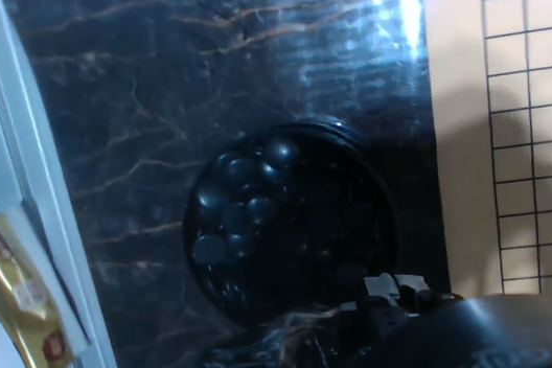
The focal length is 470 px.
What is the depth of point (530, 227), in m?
0.31
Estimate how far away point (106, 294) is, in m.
0.35
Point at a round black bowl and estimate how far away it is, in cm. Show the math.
Pixel: (291, 221)
Edge pixels: (185, 245), (388, 195)
Span in pixels = √((388 - 185)² + (245 - 195)²) = 209 px
Actual span ≈ 12.3 cm
Distance = focal length × actual span / span in pixels = 470 × 12.3 / 209 = 27.7 cm
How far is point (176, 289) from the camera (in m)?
0.35
